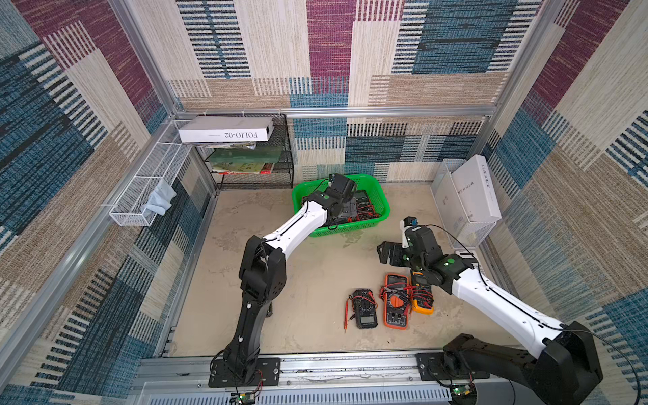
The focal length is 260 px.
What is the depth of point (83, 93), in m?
0.60
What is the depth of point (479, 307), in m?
0.52
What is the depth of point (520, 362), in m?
0.49
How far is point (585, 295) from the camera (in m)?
0.66
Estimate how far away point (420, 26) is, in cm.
76.0
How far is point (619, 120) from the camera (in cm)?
57.2
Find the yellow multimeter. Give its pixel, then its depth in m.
(422, 297), 0.842 m
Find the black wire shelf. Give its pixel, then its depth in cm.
(240, 152), 101.5 cm
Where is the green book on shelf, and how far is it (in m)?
(222, 156), 0.983 m
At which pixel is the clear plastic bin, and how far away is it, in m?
(462, 233), 0.950 m
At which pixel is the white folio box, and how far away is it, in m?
(196, 127), 0.849 m
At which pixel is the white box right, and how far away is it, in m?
(474, 179), 0.962 m
